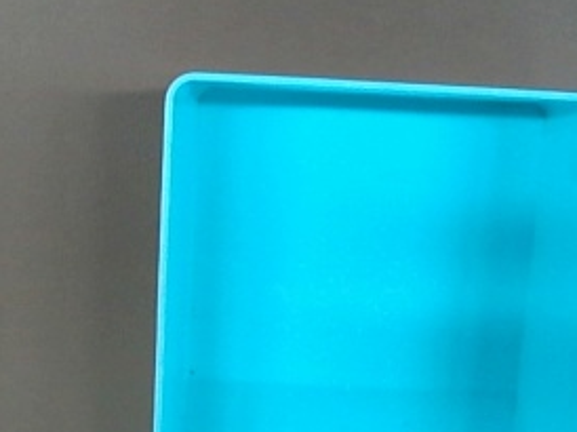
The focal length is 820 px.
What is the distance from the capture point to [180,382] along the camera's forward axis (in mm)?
499

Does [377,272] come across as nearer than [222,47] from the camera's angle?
No

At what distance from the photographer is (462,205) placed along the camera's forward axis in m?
0.525

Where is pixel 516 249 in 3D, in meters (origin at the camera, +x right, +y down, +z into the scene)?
(0.145, 0.021, 0.532)

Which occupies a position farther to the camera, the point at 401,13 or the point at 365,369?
the point at 365,369

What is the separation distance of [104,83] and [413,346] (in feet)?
0.856

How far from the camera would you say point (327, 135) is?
1.677 ft

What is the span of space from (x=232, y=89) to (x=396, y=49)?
105 millimetres

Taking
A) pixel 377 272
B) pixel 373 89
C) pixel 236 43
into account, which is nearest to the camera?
pixel 373 89

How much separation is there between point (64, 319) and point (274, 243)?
146mm

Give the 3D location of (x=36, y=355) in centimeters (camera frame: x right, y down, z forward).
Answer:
(-16.5, 9.1, 53.1)

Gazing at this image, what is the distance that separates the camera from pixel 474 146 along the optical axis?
1.696 ft

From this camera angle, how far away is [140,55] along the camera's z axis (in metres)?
0.496

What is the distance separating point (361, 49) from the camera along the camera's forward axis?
0.503 meters

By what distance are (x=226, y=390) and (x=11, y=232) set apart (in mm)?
173

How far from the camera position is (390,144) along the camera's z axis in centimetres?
51.4

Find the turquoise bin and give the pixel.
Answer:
(401, 95)

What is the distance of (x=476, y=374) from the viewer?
54.8 centimetres
